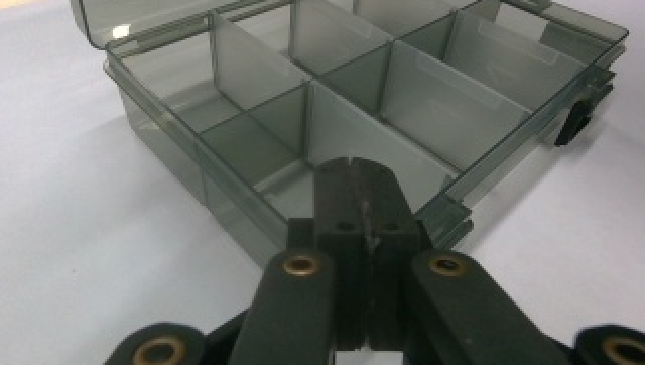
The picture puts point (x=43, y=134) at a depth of 7.2 in.
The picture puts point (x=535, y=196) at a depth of 7.3 in.
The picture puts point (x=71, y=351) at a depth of 4.9 in.
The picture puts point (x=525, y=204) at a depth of 7.2 in.
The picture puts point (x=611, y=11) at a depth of 12.7 in.
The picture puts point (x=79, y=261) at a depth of 5.7 in.
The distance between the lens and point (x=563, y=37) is 8.7 in.
